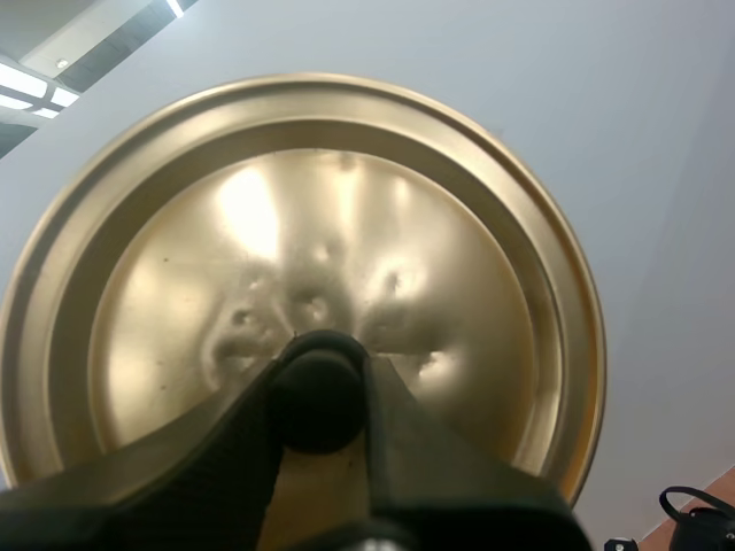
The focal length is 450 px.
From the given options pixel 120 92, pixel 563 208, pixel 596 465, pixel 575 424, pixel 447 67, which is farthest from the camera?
pixel 596 465

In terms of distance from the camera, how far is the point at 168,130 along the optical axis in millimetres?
152

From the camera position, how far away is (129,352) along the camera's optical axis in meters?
0.154

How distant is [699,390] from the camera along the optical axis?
543 millimetres

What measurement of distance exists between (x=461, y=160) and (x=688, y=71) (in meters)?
0.429

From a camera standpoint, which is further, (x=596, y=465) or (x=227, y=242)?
(x=596, y=465)

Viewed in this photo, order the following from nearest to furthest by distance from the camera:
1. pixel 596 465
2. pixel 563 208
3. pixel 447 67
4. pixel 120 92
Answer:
pixel 120 92 → pixel 447 67 → pixel 563 208 → pixel 596 465

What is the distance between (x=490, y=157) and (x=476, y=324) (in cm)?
6.0

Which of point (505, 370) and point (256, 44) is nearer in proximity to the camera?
point (505, 370)

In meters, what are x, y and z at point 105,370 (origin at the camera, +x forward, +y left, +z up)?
(0.152, 0.093, -0.033)

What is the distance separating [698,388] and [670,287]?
147 mm

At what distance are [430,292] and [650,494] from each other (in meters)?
0.593

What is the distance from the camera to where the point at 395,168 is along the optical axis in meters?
0.166

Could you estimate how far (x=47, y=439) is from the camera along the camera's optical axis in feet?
0.459

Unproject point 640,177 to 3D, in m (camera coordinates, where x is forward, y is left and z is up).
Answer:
(0.458, -0.274, 0.100)

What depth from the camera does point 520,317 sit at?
16.4cm

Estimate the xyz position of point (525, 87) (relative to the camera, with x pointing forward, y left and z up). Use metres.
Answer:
(0.410, -0.138, 0.172)

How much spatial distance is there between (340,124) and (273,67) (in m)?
0.248

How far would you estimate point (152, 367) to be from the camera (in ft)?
0.505

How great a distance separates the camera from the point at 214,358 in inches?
6.11

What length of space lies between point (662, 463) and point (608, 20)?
519 millimetres

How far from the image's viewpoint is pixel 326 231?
6.35 inches

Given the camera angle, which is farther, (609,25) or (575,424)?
(609,25)
